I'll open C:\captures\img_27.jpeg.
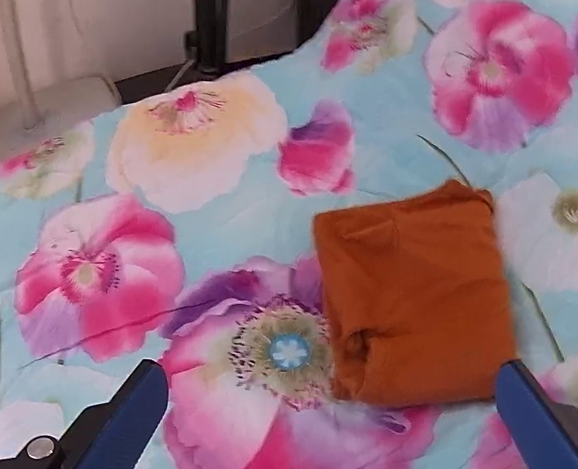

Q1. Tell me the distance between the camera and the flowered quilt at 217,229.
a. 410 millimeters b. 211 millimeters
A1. a

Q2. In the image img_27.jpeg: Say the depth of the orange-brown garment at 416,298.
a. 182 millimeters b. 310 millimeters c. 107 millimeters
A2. b

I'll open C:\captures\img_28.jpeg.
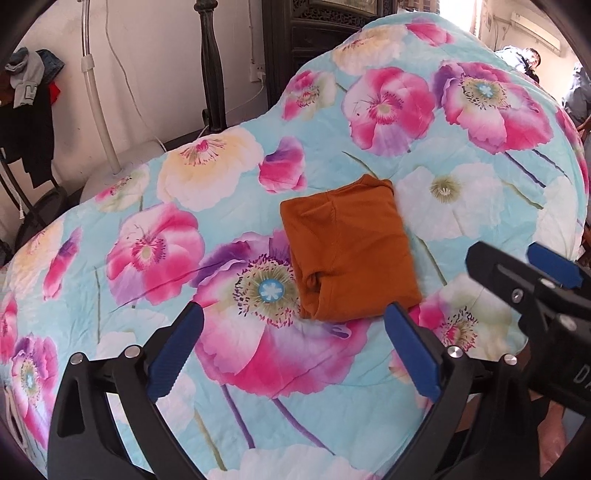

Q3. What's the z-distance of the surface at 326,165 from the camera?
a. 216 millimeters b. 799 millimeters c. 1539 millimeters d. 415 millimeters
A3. d

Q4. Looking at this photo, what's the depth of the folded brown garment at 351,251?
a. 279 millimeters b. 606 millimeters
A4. a

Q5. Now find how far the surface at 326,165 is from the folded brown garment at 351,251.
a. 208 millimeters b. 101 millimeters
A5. a

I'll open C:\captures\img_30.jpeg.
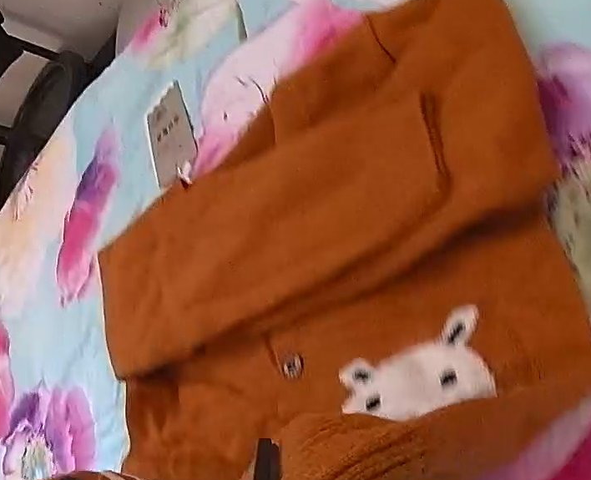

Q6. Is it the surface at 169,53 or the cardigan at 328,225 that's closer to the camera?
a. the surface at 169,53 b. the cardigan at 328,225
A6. b

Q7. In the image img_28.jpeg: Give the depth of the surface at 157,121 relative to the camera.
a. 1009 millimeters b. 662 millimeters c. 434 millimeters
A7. b

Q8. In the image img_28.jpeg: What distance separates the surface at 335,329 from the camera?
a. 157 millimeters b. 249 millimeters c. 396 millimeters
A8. b

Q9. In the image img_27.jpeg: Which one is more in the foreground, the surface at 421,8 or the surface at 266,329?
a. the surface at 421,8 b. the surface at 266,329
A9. b

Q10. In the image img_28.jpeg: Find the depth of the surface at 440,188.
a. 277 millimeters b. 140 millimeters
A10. a

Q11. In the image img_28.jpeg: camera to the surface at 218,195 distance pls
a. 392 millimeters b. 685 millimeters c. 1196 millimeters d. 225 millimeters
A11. a

